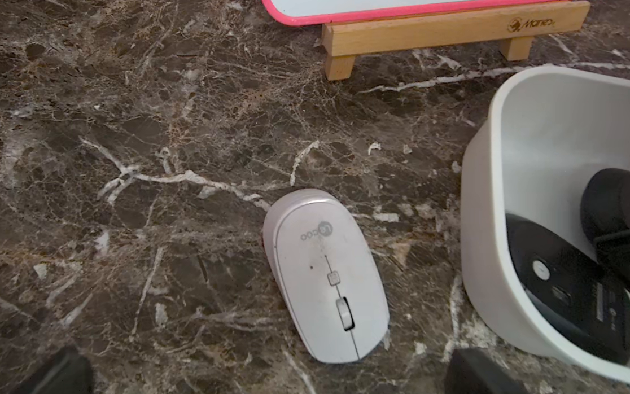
sensor-to-point at <196, 288> distance - 23.8 cm
depth to the point at <410, 352> - 24.7 cm
lens-to-point at <267, 114> distance - 28.5 cm
viewer distance to the point at <242, 237> - 25.3 cm
depth margin the point at <87, 140> over the point at <157, 367> - 3.6 cm
measured depth of the point at <489, 92> - 32.1 cm
distance the point at <87, 140> to the point at <410, 352> - 25.5 cm
